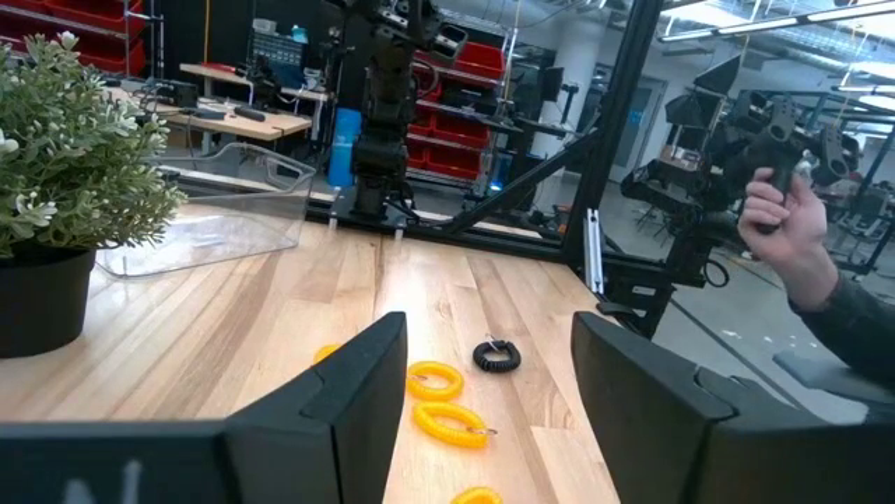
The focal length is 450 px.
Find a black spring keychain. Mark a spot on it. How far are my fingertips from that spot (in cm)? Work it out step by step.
Where the fingertips would meet: at (493, 334), depth ≈ 11.0 cm
Black spring keychain: at (501, 347), depth ≈ 48.0 cm
Forward = object depth - fingertip depth = 48.0 - 11.0 = 37.0 cm
Right of the fingertips ≈ 4.3 cm
Down from the fingertips ≈ 7.8 cm
Total distance = √(forward² + right² + down²) = √(37.0² + 4.3² + 7.8²) = 38.1 cm
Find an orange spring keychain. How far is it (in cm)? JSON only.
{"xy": [424, 368], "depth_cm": 42.1}
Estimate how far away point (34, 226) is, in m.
0.261
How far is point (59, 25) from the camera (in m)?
3.530
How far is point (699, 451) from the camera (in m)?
0.060
